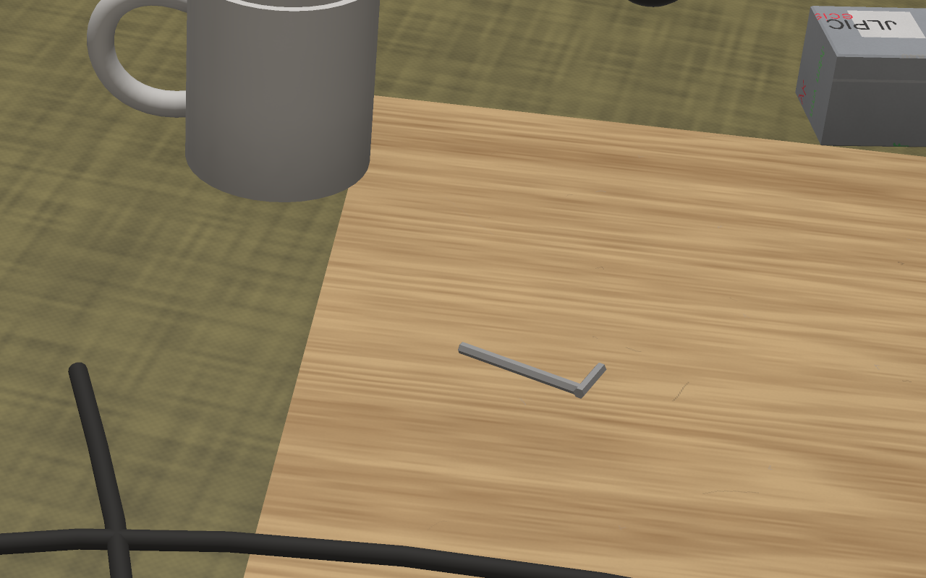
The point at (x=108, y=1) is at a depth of 815 millimeters.
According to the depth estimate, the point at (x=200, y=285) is 775 millimeters from the camera.
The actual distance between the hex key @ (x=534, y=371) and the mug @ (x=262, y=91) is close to 148 millimeters.
